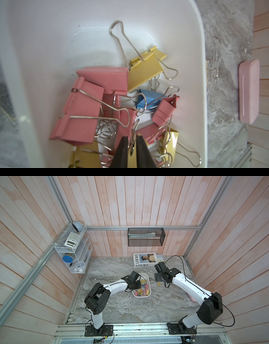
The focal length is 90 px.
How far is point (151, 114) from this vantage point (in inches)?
6.23

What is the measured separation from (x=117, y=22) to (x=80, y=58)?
0.187 feet

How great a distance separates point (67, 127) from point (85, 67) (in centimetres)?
5.9

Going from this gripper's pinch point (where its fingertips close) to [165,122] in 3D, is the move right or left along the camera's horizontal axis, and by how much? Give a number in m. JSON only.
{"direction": "right", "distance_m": 0.049}

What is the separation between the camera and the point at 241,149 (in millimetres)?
384

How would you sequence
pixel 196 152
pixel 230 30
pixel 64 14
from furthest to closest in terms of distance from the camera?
1. pixel 230 30
2. pixel 196 152
3. pixel 64 14

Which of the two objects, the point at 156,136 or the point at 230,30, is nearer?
the point at 156,136

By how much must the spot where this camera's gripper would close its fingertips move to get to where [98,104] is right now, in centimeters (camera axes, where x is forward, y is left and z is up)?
(-0.6, 3.2, 3.4)

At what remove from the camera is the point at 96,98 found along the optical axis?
8.8 centimetres

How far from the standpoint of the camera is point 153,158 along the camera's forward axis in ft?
0.523

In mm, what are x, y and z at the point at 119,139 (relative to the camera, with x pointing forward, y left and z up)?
(113, 15, -60)

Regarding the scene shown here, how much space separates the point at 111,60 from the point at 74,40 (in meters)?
0.043

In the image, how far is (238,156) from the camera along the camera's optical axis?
14.54 inches

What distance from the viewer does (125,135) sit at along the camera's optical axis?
112mm

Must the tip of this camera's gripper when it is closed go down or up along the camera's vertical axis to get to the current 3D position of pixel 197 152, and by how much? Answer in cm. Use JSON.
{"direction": "down", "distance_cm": 3.4}

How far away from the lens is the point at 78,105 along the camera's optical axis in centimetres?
8.0

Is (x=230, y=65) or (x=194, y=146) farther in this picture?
(x=230, y=65)

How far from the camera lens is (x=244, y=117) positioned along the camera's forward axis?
33.5 cm

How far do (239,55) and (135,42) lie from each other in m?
0.396

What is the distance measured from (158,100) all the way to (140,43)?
0.270ft

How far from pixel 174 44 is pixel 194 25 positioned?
0.084 feet

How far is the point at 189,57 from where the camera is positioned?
4.39 inches

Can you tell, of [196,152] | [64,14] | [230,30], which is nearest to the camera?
[64,14]

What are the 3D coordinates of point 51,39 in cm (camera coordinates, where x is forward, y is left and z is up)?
(9.0, 7.7, 4.2)

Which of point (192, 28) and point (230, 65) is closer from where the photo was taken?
point (192, 28)

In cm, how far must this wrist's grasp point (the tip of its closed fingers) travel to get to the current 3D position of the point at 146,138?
5.0

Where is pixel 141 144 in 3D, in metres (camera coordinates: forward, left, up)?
(0.079, -0.008, -0.045)
